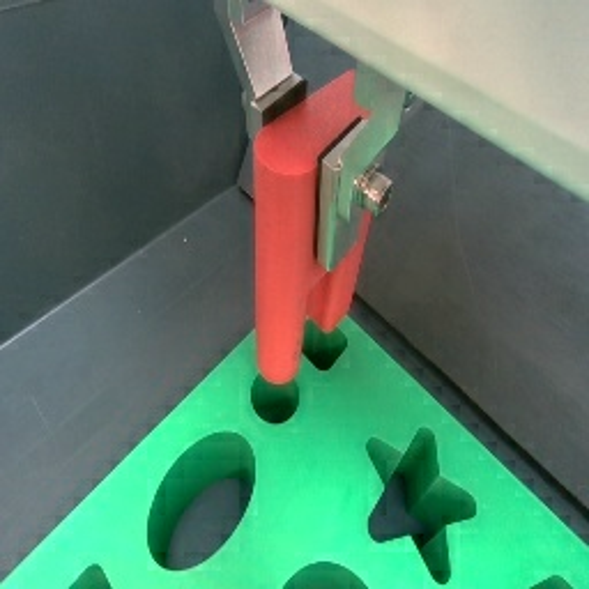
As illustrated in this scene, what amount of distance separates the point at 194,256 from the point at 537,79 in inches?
11.23

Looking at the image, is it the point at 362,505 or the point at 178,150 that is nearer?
the point at 362,505

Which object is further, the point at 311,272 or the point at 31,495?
the point at 31,495

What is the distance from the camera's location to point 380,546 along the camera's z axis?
0.539 ft

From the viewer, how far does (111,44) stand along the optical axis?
249mm

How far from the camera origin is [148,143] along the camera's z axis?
292 mm

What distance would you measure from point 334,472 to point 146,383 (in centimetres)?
14.4

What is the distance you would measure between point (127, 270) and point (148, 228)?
34mm

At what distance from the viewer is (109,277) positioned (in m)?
0.298

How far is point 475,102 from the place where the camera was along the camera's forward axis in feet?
0.224

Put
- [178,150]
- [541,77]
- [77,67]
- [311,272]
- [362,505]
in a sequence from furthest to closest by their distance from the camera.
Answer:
[178,150] > [77,67] > [362,505] > [311,272] > [541,77]

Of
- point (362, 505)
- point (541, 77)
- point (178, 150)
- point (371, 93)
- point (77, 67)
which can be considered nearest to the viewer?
point (541, 77)

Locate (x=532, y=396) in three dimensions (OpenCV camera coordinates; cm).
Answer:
(16.4, 5.1, 23.8)

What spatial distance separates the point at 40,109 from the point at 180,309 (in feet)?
0.449

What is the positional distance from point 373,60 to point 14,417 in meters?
0.268

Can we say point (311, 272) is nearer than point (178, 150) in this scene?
Yes

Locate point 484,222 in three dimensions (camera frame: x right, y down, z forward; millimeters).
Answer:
(140, -39, 254)

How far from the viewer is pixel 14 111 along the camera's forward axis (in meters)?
0.224

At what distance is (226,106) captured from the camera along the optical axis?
335mm

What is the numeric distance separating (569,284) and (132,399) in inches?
11.60

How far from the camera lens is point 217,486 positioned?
0.215m

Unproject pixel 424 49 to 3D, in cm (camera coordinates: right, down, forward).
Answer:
(2.7, -3.6, 7.1)

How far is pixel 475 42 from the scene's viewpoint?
65mm
